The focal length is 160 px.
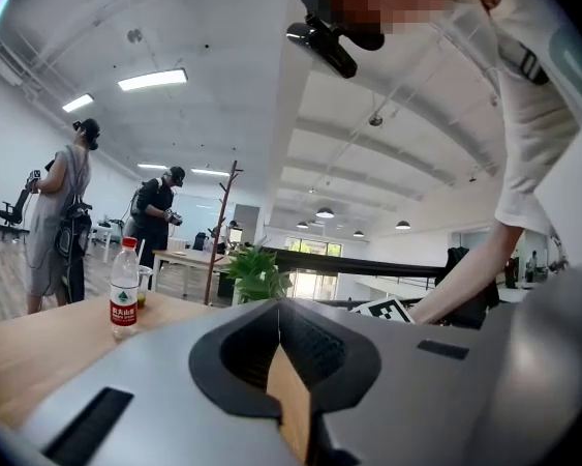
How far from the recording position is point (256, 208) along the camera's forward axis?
5.686 m

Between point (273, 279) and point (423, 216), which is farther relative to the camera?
point (423, 216)

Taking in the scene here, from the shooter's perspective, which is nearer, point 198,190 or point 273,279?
point 273,279

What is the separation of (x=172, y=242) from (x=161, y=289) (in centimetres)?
228.4

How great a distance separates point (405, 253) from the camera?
18.453 feet

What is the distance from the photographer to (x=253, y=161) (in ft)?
16.099

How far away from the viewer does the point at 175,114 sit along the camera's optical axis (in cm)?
270.3

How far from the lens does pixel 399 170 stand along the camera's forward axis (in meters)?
4.186

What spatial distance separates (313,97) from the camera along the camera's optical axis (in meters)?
2.428

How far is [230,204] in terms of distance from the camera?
5451 mm

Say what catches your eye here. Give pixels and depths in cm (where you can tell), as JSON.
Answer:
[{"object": "potted plant", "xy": [257, 271], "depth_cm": 41.4}, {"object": "water bottle", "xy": [125, 283]}]

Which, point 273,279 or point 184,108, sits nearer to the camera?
point 273,279

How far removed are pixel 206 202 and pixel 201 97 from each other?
3589mm

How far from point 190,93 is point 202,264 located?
3.554 m

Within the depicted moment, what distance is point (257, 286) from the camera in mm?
400

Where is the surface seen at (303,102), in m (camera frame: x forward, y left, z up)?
(2.554, -0.295, 2.622)

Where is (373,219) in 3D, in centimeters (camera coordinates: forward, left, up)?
(716.9, -403.8, 65.1)

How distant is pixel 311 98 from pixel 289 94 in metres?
2.221
